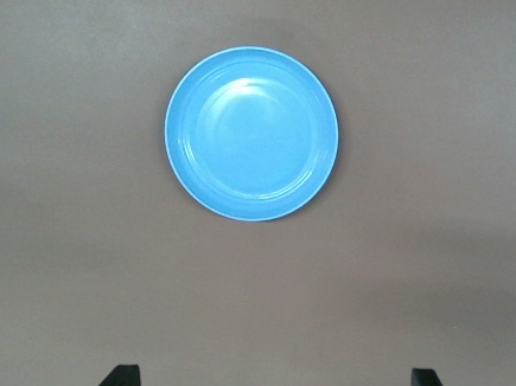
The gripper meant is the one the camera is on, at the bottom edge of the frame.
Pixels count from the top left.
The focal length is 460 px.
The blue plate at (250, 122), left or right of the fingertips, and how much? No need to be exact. 6 cm left
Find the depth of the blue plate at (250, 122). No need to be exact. approx. 54 cm
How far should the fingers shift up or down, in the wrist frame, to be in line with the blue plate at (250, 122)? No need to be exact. 12 cm up
